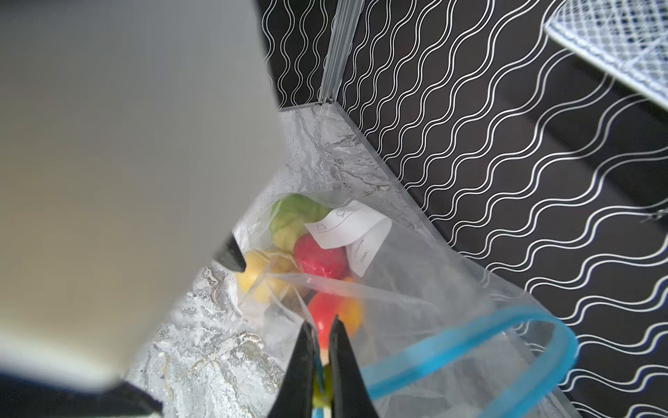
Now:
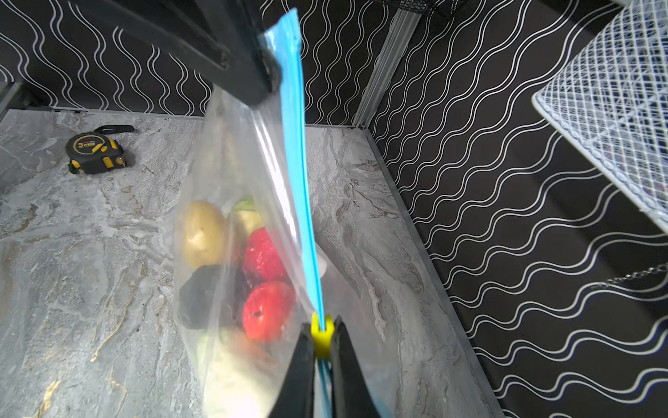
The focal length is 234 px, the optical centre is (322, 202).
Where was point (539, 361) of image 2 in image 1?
[556, 292]
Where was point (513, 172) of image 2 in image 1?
[505, 115]
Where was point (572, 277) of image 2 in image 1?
[580, 207]
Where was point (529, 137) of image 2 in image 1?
[516, 75]
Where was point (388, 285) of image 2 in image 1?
[400, 261]
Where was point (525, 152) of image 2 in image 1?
[515, 91]
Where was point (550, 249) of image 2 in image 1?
[554, 185]
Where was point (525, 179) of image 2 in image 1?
[518, 120]
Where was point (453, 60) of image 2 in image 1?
[420, 6]
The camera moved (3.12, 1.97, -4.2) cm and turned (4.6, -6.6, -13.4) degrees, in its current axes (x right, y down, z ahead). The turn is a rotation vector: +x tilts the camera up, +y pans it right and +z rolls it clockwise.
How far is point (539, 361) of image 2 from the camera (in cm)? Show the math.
Match in image 1: (556, 292)
Lens distortion: small, but non-square pixels can throw off triangulation
Depth ≈ 33.0 cm
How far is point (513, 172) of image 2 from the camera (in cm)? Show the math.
Match in image 1: (505, 115)
Lens distortion: small
With the camera's turn undone = (505, 115) rotated by (-4.6, 6.6, 13.4) degrees = (563, 179)
Disparity in x = 563 - 513 = 50 px
Pixels from centre = 563 - 322 = 241 px
Depth = (focal length · move right - pixels from centre · move ahead) / disparity = (234 · 3.12 - 241 · (-4.2)) / 50 = (730.08 - (-1012.2)) / 50 = 1742.28 / 50 = 34.8 cm
